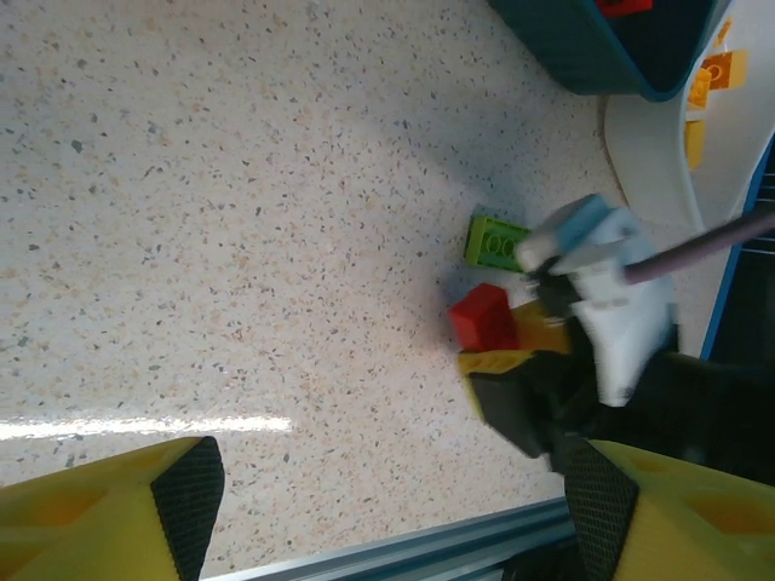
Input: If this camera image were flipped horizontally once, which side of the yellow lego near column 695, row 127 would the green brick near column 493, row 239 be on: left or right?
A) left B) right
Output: B
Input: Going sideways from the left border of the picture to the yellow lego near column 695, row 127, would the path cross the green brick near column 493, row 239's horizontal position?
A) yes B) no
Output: A
